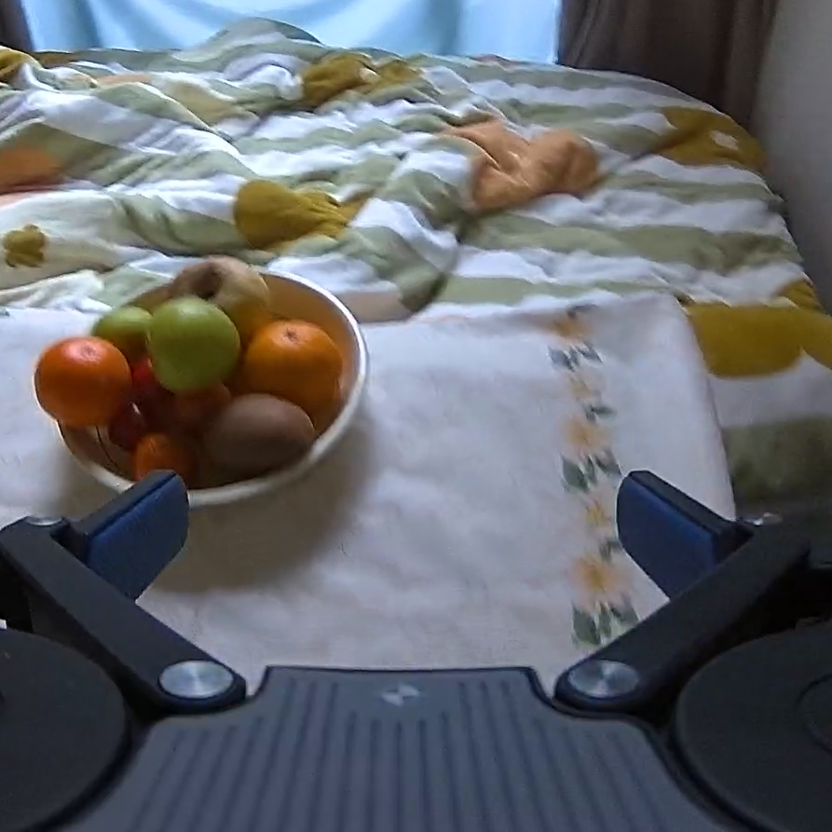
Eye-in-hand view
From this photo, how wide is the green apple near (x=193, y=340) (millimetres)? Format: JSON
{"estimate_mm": 51}
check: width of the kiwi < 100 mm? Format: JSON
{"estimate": true}
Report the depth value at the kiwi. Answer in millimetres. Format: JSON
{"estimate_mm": 361}
